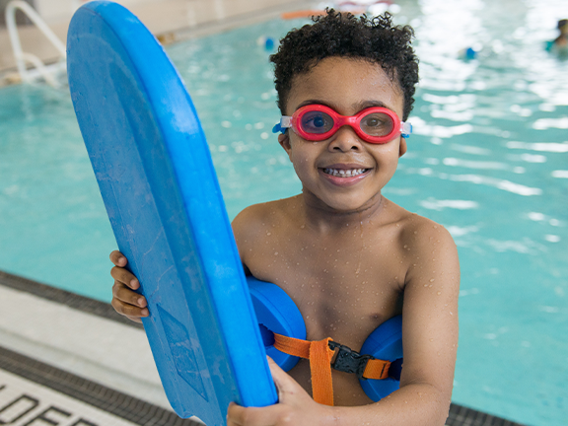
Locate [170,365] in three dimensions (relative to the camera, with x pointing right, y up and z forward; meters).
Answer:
(-0.21, -0.28, 1.13)

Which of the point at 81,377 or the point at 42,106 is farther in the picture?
the point at 42,106

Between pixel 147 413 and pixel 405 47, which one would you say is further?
pixel 147 413

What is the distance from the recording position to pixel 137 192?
2.88ft

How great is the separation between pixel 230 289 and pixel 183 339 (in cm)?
22

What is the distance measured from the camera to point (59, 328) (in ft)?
9.14

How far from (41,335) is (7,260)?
151 centimetres

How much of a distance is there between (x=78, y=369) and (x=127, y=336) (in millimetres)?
278

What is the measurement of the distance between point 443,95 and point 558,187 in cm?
264

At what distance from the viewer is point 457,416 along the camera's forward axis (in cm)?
227

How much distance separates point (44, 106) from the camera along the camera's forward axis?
7.09 metres

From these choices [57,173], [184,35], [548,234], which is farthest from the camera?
[184,35]

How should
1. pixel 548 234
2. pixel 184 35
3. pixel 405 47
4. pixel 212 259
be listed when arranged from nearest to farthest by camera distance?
1. pixel 212 259
2. pixel 405 47
3. pixel 548 234
4. pixel 184 35

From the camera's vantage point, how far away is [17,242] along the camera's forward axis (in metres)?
4.27

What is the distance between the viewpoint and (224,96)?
24.2ft

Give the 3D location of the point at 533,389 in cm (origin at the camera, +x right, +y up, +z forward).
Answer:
(113, -80, 287)

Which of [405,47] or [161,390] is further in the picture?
[161,390]

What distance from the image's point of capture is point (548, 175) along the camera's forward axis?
16.4 feet

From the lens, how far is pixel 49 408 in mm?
2247

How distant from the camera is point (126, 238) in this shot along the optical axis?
1076 mm

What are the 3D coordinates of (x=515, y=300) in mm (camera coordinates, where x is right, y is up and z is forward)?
(1319, -499, 3610)

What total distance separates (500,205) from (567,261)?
0.86 metres

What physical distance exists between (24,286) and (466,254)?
107 inches
